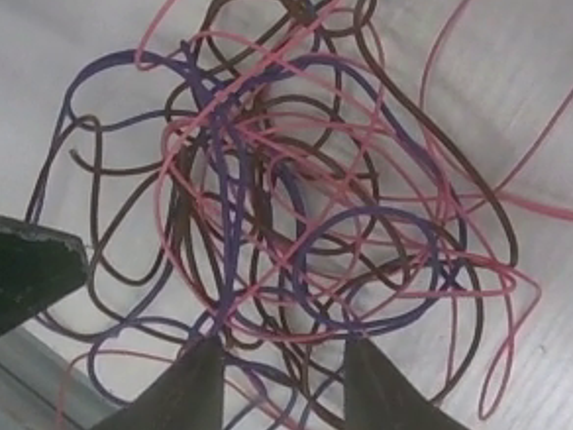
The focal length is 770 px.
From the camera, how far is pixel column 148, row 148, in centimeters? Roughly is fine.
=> 26 centimeters
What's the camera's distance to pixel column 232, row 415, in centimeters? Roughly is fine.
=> 26 centimeters
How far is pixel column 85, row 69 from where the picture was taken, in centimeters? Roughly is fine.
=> 26 centimeters
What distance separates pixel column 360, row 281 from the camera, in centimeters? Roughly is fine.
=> 23 centimeters
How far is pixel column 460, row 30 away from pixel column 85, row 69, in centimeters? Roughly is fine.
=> 12 centimeters
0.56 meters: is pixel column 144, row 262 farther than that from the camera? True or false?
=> false
